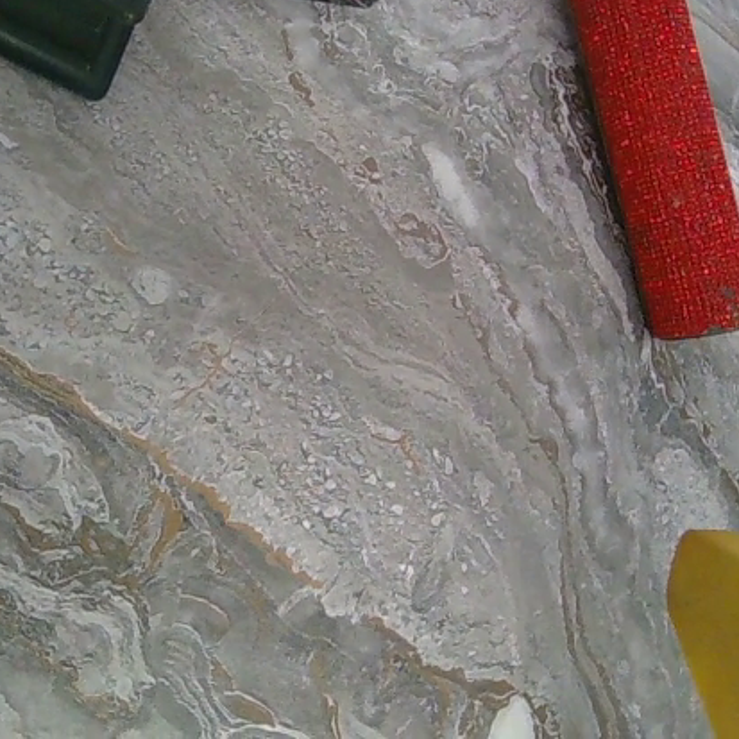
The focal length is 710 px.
Suppose the picture is rotated 360 degrees. Which side of the gripper would the red glittery tube then be on, right or left? Answer: right
Counting everything to the gripper's right as seen by the camera, is the red glittery tube one of the things counted? Answer: yes
